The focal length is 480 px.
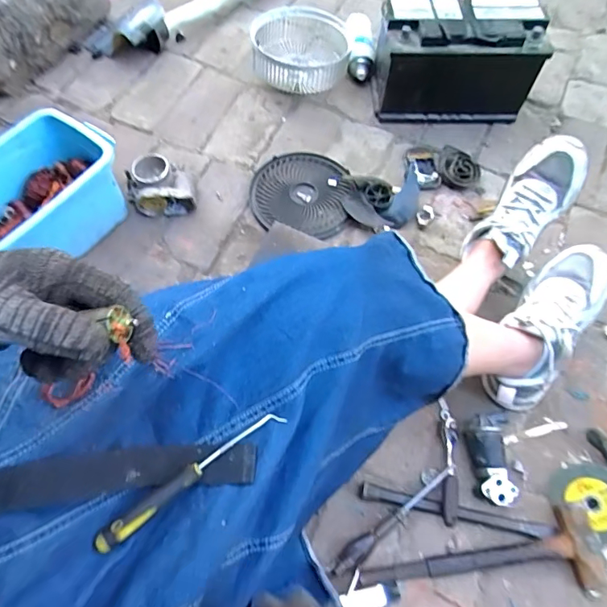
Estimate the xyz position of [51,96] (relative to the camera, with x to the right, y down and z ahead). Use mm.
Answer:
(-571, -471, 1043)

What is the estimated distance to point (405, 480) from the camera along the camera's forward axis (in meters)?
0.713

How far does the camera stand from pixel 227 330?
400mm

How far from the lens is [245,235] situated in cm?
88.3

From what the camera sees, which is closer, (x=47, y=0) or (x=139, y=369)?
(x=139, y=369)

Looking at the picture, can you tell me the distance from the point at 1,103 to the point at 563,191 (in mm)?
1130

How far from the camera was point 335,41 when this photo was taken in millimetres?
1089

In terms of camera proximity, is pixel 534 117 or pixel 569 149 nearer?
pixel 569 149

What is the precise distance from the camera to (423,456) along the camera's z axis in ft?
2.373

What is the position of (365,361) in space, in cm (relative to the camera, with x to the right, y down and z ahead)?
(5.7, 5.3, 44.5)

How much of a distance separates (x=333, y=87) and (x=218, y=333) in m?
0.822

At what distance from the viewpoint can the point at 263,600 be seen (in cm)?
34.0

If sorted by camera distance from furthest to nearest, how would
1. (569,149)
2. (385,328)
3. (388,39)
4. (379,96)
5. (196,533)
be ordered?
(379,96) > (388,39) > (569,149) > (385,328) > (196,533)

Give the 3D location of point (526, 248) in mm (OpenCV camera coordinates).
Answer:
(336, -84, 727)

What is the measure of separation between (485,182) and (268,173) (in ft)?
1.387

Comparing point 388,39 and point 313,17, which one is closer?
point 388,39

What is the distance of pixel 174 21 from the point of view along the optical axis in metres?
1.138

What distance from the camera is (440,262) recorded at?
0.871 m

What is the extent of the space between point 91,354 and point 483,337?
1.667ft

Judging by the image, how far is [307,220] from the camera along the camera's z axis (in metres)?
0.901

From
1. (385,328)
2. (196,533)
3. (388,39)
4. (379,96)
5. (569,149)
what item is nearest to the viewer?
(196,533)

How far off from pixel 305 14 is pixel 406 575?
1094 mm

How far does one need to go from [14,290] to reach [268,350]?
8.11 inches
